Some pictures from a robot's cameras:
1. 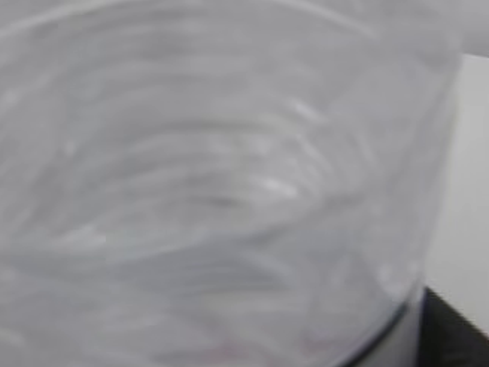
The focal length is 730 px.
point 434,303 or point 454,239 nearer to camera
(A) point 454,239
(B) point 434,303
(B) point 434,303

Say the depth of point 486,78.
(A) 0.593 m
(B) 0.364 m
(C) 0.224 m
(B) 0.364 m

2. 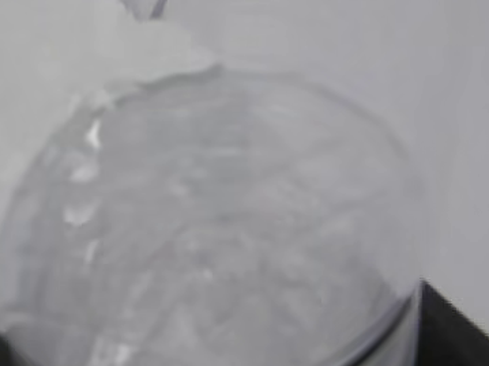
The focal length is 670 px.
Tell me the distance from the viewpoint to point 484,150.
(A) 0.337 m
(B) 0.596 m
(A) 0.337 m

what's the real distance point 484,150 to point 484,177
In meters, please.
0.014 m

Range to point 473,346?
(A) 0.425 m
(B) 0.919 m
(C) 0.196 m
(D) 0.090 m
(D) 0.090 m

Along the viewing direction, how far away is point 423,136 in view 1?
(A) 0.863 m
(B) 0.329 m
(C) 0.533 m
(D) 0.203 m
(B) 0.329 m

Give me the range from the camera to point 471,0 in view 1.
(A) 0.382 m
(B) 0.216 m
(A) 0.382 m

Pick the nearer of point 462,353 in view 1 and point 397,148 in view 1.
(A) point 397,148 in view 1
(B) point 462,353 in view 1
(B) point 462,353 in view 1

